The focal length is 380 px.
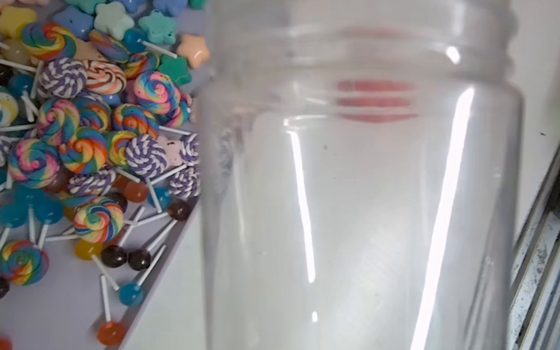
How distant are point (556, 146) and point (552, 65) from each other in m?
0.091

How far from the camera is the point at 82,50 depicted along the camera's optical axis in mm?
283

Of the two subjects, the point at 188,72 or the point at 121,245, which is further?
the point at 188,72

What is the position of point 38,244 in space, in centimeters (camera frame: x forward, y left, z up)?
(27.2, 14.7, -4.3)

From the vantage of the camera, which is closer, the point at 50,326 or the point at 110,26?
the point at 50,326

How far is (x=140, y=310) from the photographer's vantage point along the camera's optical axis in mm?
273

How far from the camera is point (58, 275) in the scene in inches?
10.67

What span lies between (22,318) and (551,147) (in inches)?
19.08

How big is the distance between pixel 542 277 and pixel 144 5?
0.428 metres

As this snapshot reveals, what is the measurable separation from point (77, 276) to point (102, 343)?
0.044 metres

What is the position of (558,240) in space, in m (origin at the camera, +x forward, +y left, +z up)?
(0.356, -0.304, -0.066)

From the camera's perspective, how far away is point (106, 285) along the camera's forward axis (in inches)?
10.81

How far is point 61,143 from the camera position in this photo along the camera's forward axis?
0.261 meters

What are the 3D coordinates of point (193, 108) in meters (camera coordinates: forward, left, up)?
(0.299, 0.059, 0.045)

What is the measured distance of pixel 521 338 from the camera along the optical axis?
1.075 feet

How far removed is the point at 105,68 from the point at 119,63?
0.013 meters

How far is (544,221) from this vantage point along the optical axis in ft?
1.163

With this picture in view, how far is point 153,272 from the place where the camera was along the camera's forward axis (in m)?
0.280

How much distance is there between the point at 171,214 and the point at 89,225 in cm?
4.8

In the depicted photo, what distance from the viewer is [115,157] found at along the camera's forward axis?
0.894 ft

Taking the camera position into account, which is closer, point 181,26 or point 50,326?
point 50,326
